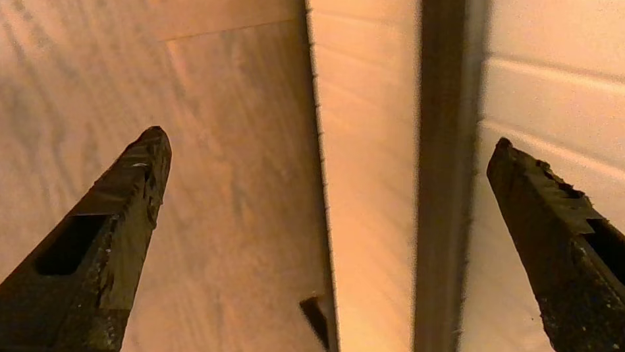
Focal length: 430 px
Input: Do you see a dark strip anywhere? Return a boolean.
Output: True
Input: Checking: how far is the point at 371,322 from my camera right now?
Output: Approximately 307 mm
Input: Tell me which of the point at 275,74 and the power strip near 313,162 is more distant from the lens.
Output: Not in view
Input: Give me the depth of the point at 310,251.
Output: Approximately 490 mm
